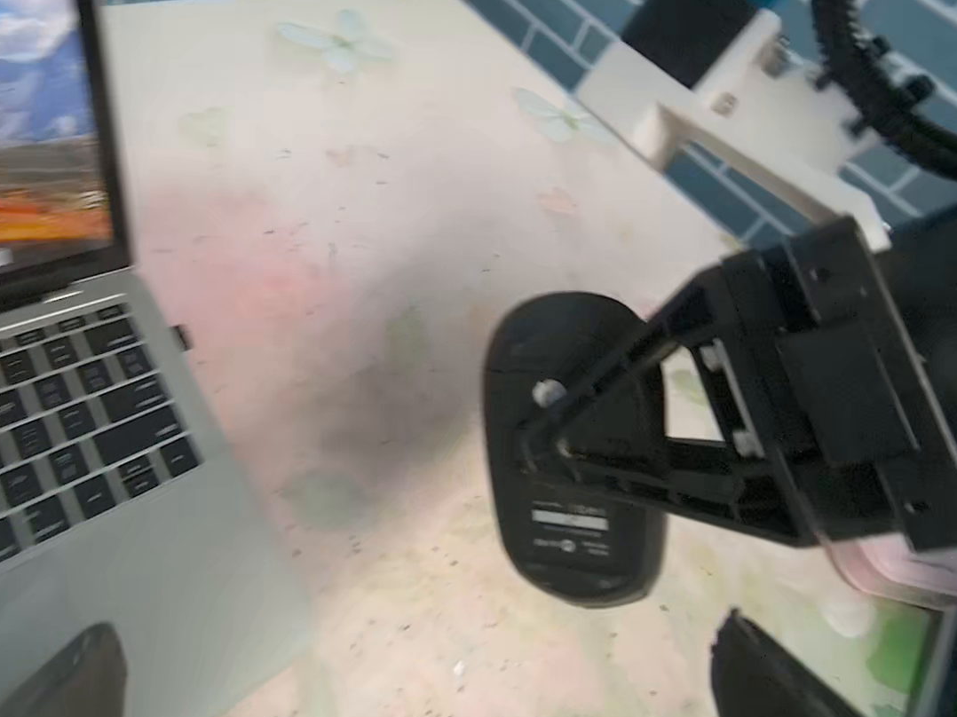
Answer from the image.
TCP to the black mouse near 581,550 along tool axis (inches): 2.8
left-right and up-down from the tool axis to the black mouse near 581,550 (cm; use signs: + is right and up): +5.2, -6.4
